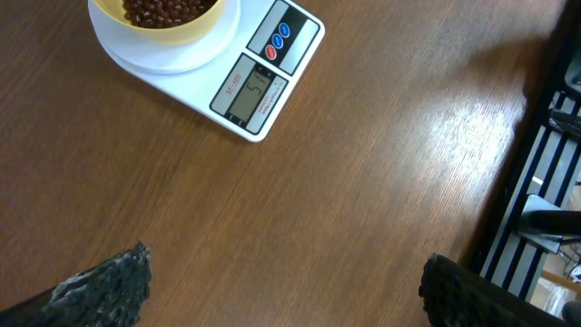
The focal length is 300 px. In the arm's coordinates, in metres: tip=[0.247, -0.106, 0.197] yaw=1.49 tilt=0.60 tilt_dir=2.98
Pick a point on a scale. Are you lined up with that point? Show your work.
Scale: at (231, 74)
Where the gripper would land if lowered vertically: (277, 226)
Error right in the image ≈ -0.049 m
Error up in the image ≈ 0.152 m
Image right, in the arm's axes = (cos(yaw), sin(yaw)) = (cos(1.49), sin(1.49)) = (0.081, 0.997)
Image up, in the arm's axes = (-sin(yaw), cos(yaw)) = (-0.997, 0.081)
Move = error right × image right + error up × image up = -0.049 × (0.081, 0.997) + 0.152 × (-0.997, 0.081) = (-0.156, -0.037) m
Target = tip + move = (0.247, -0.106) + (-0.156, -0.037) = (0.091, -0.143) m
Length of the move = √((-0.156)² + (-0.037)²) = 0.160 m
Lined up (within 0.02 m)? 0.160 ≥ 0.02, so no
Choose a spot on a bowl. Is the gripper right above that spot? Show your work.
Bowl: at (182, 34)
Where the gripper would land if lowered vertically: (277, 226)
Error right in the image ≈ -0.085 m
Error up in the image ≈ 0.165 m
Image right, in the arm's axes = (cos(yaw), sin(yaw)) = (cos(1.49), sin(1.49)) = (0.081, 0.997)
Image up, in the arm's axes = (-sin(yaw), cos(yaw)) = (-0.997, 0.081)
Move = error right × image right + error up × image up = -0.085 × (0.081, 0.997) + 0.165 × (-0.997, 0.081) = (-0.171, -0.071) m
Target = tip + move = (0.247, -0.106) + (-0.171, -0.071) = (0.076, -0.177) m
Length of the move = √((-0.171)² + (-0.071)²) = 0.185 m
Lined up (within 0.02 m)? 0.185 ≥ 0.02, so no
